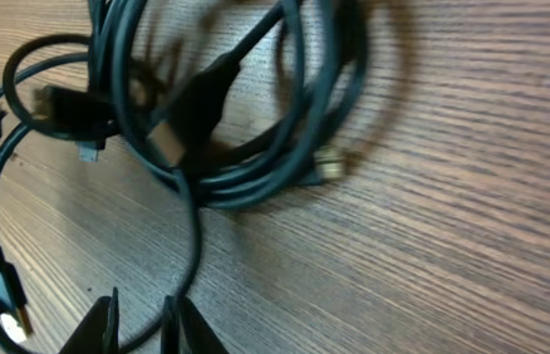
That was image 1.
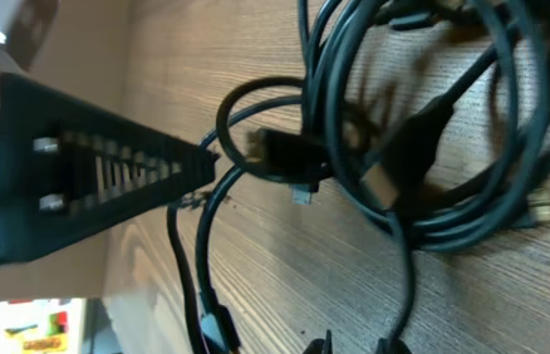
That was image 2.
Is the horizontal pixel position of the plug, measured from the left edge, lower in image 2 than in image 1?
No.

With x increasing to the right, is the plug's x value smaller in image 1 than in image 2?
Yes.

